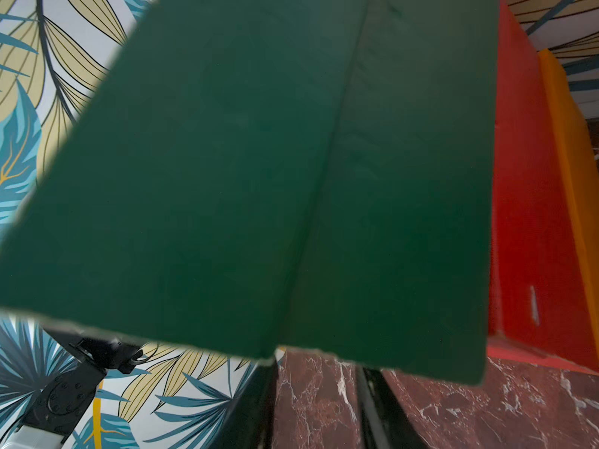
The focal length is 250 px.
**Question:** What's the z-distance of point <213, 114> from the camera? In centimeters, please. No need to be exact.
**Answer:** 7 cm

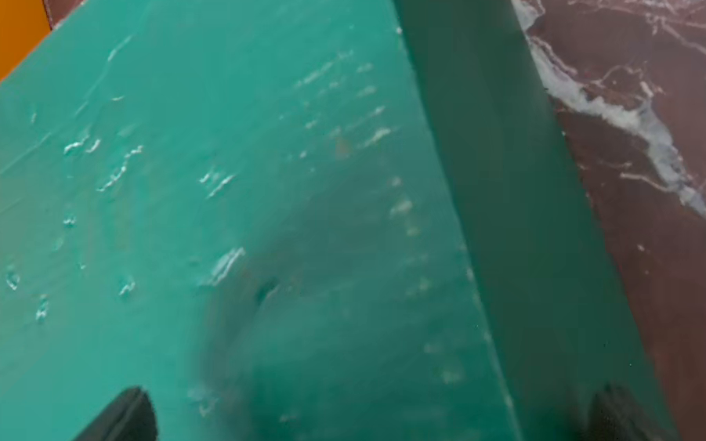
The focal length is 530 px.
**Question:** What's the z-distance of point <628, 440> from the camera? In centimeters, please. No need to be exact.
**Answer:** 9 cm

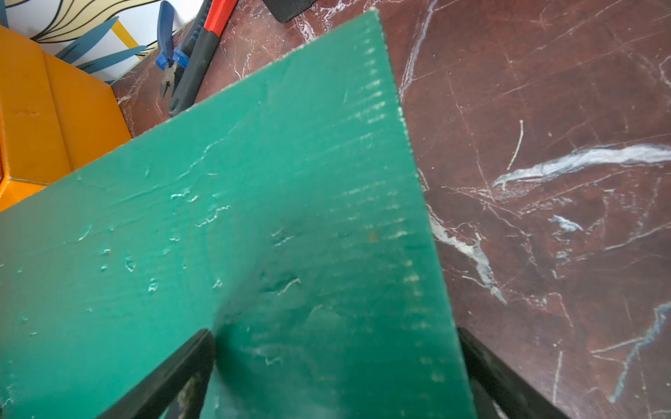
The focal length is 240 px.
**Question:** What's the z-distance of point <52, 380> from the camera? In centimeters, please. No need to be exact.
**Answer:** 14 cm

